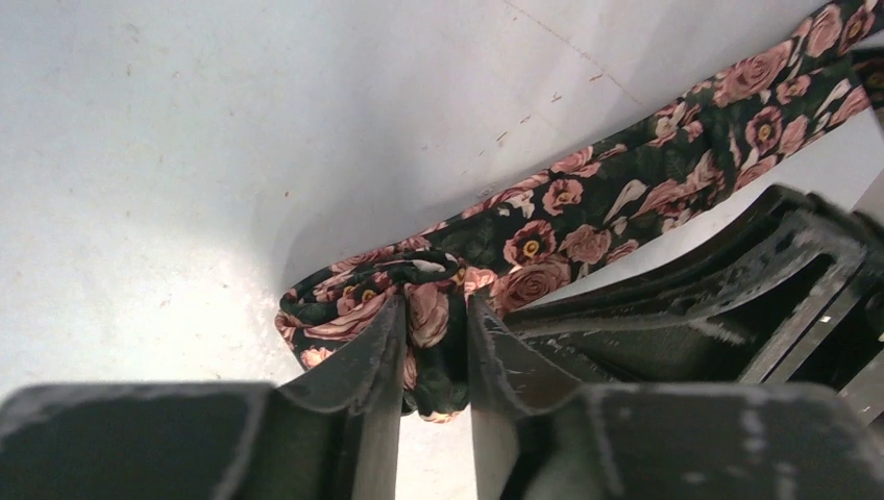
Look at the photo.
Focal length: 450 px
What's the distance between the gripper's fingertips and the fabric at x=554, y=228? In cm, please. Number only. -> 6.2
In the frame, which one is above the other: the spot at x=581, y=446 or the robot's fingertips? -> the robot's fingertips
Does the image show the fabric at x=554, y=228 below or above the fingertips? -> above
